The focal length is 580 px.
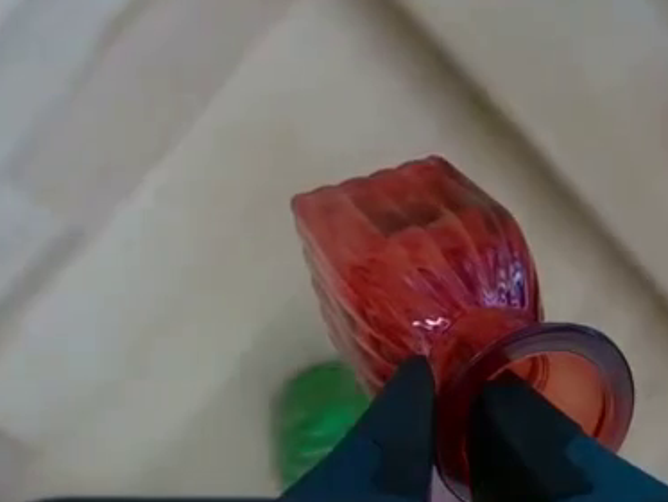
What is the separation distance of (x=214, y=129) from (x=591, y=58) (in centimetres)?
18.3

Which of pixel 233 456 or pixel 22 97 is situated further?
pixel 233 456

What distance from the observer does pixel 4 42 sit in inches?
10.56

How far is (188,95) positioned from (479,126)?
14.8 centimetres

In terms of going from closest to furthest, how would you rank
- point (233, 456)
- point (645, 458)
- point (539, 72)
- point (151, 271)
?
point (539, 72) → point (151, 271) → point (233, 456) → point (645, 458)

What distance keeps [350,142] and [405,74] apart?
4.5cm

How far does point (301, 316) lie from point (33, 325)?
131mm

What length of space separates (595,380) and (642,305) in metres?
0.296

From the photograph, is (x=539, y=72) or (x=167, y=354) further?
(x=167, y=354)

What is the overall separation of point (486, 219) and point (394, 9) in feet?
0.648

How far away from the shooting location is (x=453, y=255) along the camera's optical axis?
0.395 ft

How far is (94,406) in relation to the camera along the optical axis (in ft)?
1.009

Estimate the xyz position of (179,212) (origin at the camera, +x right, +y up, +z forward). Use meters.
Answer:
(-0.075, 0.018, 0.294)

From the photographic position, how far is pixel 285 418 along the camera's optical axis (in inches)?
11.91

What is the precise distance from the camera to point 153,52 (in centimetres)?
27.8

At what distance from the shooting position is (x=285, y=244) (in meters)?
0.306

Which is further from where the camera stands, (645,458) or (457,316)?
(645,458)

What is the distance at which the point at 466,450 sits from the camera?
9.0cm

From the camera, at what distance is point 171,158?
288 millimetres

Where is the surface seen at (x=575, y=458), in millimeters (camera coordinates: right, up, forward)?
(28, -24, 63)

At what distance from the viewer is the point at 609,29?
0.872 ft

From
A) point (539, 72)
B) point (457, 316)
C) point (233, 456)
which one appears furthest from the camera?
point (233, 456)

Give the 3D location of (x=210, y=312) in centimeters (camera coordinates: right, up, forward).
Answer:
(-6.3, -3.2, 30.7)
